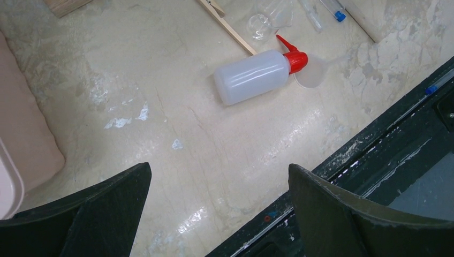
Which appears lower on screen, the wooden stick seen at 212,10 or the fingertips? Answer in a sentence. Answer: The fingertips are lower in the photo.
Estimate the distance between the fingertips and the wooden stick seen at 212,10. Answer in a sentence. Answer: From the fingertips, the distance to the wooden stick seen at 212,10 comes to 11.7 in.
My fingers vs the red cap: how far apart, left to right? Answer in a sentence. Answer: The TCP must translate sideways to align with the red cap, by 4.4 in to the right.
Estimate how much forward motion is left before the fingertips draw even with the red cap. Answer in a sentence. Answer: Depth-wise, along the approach, the red cap lies in front of the fingers by 9.5 in.
